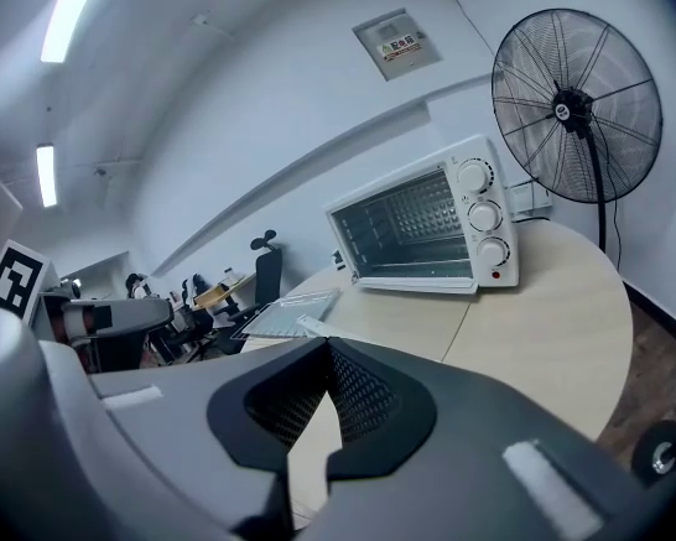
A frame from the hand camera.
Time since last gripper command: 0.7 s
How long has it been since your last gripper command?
0.7 s
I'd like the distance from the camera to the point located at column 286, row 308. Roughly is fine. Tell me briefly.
Somewhere near 0.7 m.
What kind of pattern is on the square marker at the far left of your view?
Black and white blocky squares
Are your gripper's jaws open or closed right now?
They look closed, with their tips meeting.
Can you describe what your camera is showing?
My gripper is in front of a round, light wooden table with a white toaster oven on it, in a white-walled room with a large black fan to the right and office chairs and desks in the background.
